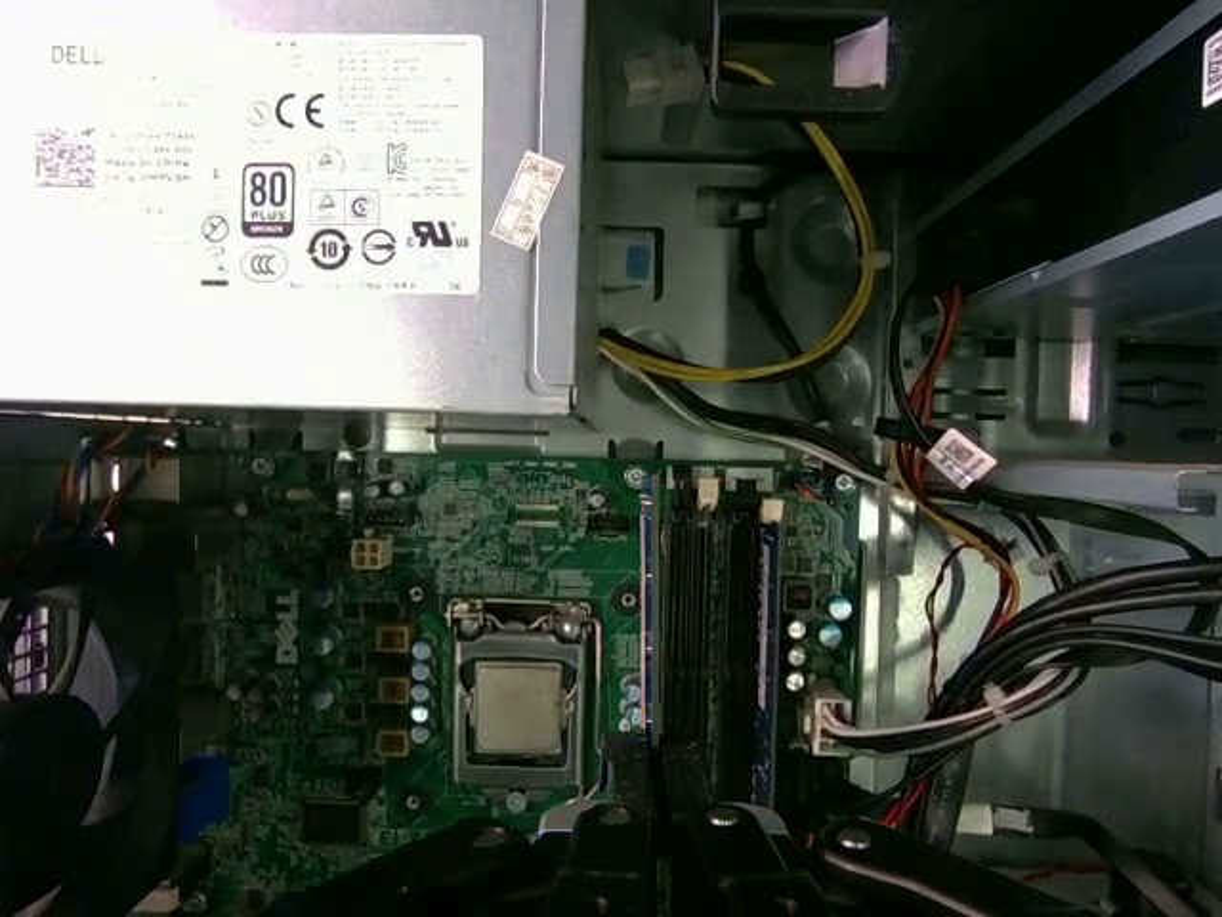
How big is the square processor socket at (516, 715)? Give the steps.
True size ≈ 3.3 cm
Opposite edges: (515, 755), (519, 661)
Size in the image = √((519 - 515)² + (755 - 661)²) = 94 px
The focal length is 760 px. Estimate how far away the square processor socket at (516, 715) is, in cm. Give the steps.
Distance = focal length · true size / size in the image = 760 · 3.3 / 94 = 26.7 cm
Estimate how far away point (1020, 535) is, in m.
0.277
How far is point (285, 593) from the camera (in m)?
0.267
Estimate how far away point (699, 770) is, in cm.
12.9
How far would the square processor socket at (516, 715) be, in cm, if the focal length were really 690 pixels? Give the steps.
Distance = focal length · true size / size in the image = 690 · 3.3 / 94 = 24.2 cm
